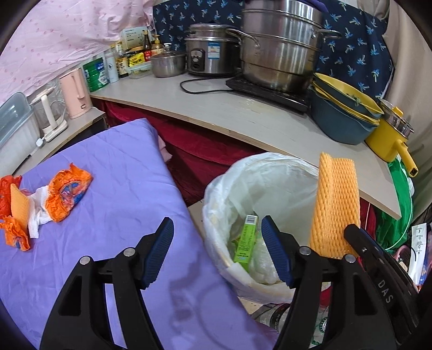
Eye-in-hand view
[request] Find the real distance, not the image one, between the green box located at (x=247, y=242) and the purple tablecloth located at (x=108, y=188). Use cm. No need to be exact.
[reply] 30 centimeters
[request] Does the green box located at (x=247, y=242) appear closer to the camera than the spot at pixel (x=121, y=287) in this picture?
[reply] No
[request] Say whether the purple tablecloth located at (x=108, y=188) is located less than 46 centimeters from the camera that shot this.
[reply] Yes
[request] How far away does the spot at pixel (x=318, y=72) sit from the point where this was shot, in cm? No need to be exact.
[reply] 59 centimeters
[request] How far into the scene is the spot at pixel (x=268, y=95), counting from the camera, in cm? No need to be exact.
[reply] 45 centimeters
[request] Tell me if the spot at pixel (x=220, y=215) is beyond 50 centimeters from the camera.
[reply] No
